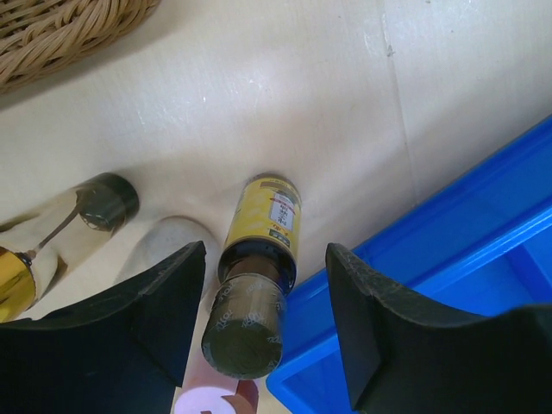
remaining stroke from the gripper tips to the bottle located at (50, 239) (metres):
0.015
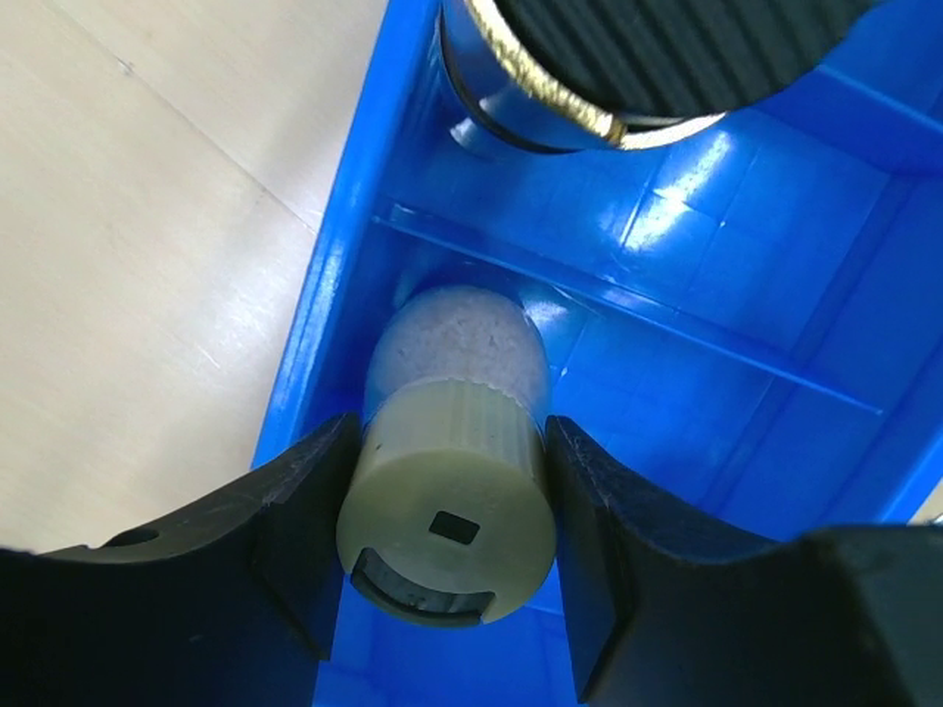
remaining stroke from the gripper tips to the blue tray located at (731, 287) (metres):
0.088
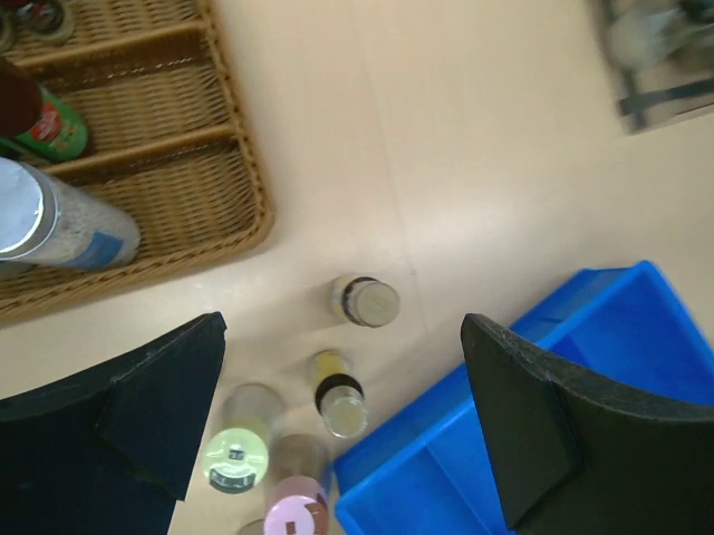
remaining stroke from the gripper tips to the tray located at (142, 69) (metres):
0.309
